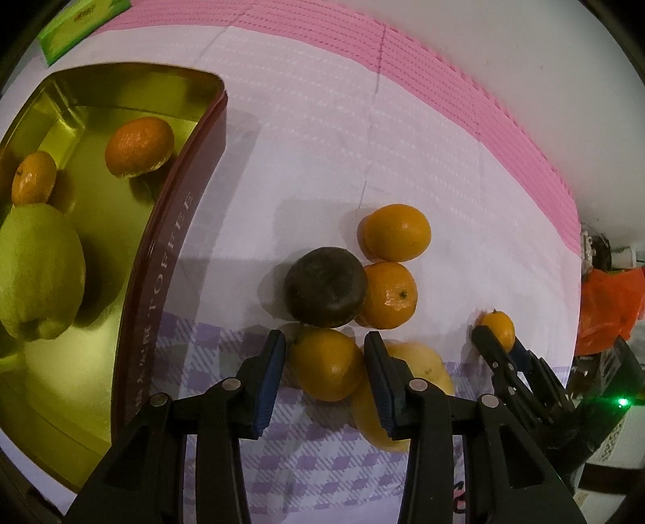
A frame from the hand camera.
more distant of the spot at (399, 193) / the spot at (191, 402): the spot at (399, 193)
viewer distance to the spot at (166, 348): 110mm
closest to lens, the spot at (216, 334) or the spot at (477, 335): the spot at (216, 334)
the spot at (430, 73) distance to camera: 210mm
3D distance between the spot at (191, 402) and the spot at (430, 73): 370mm
